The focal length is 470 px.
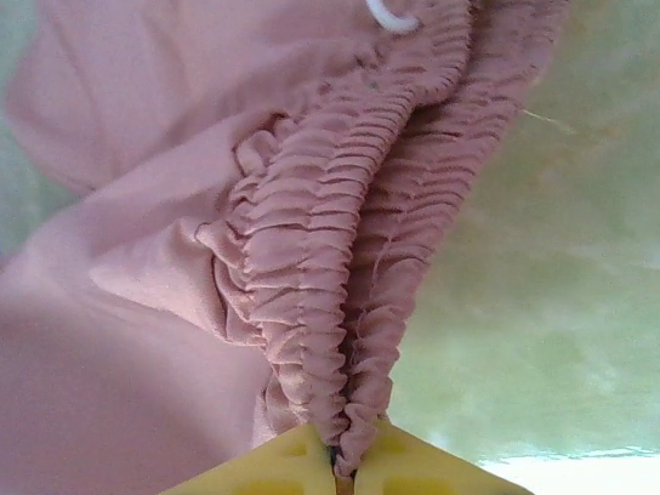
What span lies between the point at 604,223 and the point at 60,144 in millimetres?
455

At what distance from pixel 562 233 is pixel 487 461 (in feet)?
0.349

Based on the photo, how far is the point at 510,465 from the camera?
0.201 m

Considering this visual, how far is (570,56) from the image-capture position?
0.178m

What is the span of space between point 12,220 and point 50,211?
0.360ft

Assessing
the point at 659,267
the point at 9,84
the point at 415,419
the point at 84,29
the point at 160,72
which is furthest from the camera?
the point at 9,84

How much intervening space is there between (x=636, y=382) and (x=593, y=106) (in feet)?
0.339

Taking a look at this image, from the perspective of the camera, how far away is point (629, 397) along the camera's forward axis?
17.1 cm

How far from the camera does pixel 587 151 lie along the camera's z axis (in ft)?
0.578

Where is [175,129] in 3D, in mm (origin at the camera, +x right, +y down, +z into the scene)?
(-107, -81, 329)

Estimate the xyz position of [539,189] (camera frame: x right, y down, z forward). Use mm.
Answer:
(83, -23, 188)

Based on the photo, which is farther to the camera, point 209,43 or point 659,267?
point 209,43

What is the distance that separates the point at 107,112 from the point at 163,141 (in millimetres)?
89

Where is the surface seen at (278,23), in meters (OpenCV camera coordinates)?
(-0.028, -0.120, 0.256)

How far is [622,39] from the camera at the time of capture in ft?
0.548

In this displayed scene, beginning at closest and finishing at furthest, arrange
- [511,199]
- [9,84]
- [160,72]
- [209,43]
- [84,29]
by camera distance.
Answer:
[511,199] < [209,43] < [160,72] < [84,29] < [9,84]

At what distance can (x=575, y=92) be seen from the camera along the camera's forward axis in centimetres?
17.7

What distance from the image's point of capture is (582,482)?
0.601ft

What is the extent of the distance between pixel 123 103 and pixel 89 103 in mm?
59

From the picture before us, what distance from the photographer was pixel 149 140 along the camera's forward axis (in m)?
0.349

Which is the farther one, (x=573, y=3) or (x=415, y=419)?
(x=415, y=419)

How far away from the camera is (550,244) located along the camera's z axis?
0.611 feet

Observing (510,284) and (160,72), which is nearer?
(510,284)
